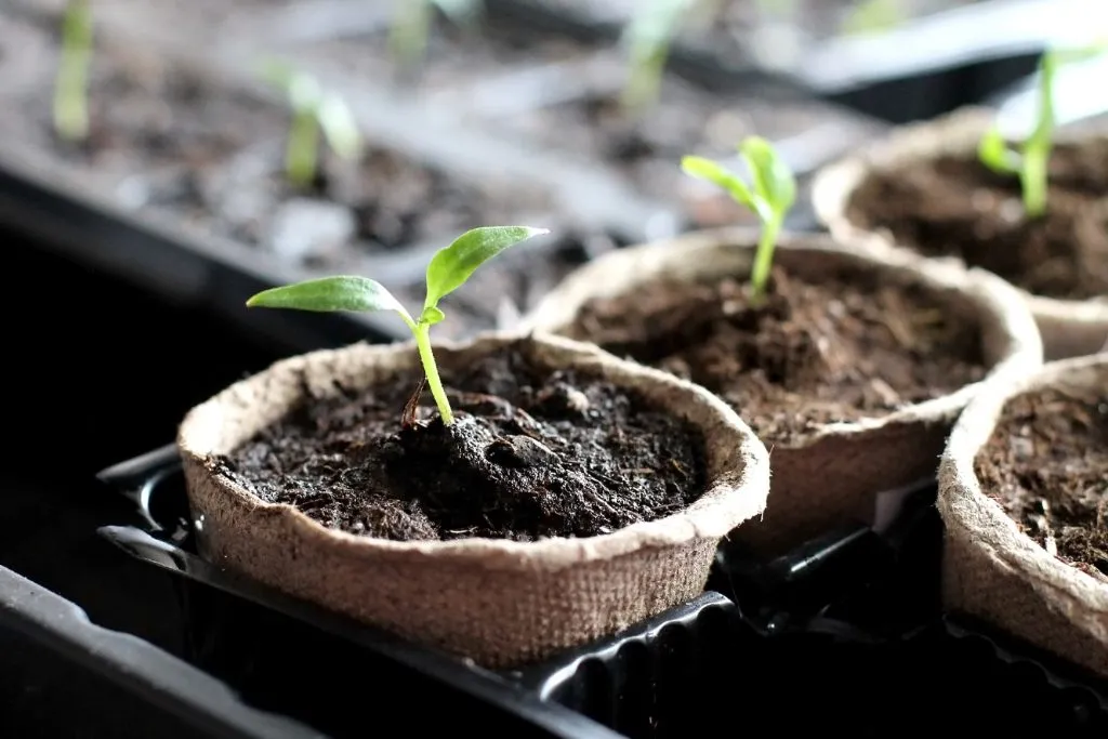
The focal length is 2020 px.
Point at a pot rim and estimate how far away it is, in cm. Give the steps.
Position in the image: (554, 553)
Endpoints: (177, 443), (767, 473)
Apparent size = sqrt((767 - 177)^2 + (473 - 443)^2) = 591 px
Physical size ≈ 8.2 cm
Depth = focal length * physical size / apparent size = 2020 * 8.2 / 591 = 28.0 cm
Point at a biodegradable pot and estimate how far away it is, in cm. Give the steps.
Position in the image: (470, 569)
Endpoints: (190, 499), (757, 512)
Apparent size = sqrt((757 - 190)^2 + (512 - 499)^2) = 567 px
Physical size ≈ 7.6 cm
Depth = focal length * physical size / apparent size = 2020 * 7.6 / 567 = 27.1 cm
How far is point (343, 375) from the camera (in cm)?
31.9
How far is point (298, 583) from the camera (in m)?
0.272
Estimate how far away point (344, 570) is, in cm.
26.5
